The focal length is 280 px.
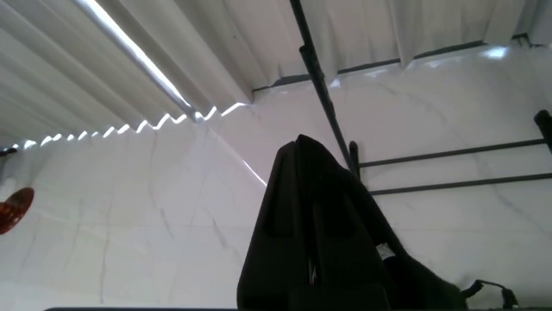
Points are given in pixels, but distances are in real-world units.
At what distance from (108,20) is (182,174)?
0.885 m

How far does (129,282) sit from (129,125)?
1160 mm

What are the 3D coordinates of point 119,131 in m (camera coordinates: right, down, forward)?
(-1.219, -0.197, 2.196)

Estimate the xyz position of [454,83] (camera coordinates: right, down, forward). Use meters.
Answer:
(0.854, -0.347, 1.308)

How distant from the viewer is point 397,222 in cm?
109.3

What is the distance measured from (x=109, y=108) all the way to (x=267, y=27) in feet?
4.217

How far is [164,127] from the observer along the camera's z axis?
6.571ft

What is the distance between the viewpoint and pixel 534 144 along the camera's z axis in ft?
3.426

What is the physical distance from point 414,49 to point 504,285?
110.0 centimetres

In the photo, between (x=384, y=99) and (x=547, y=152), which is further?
(x=384, y=99)

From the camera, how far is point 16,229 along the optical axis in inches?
80.67

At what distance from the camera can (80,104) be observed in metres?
1.986

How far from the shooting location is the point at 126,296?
139.3 centimetres

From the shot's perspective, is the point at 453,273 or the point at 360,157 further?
the point at 360,157

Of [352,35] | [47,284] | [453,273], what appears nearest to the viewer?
[453,273]

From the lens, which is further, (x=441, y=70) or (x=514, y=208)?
(x=441, y=70)

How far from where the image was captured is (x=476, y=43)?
133.6 centimetres

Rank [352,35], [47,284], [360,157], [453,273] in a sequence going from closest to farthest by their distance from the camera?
1. [453,273]
2. [360,157]
3. [352,35]
4. [47,284]

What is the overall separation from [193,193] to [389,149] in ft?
3.467

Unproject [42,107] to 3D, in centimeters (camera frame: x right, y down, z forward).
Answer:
(-174.3, -37.1, 208.5)

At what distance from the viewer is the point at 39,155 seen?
2495 mm

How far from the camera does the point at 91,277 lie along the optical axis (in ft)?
5.062

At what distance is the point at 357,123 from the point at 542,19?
832mm
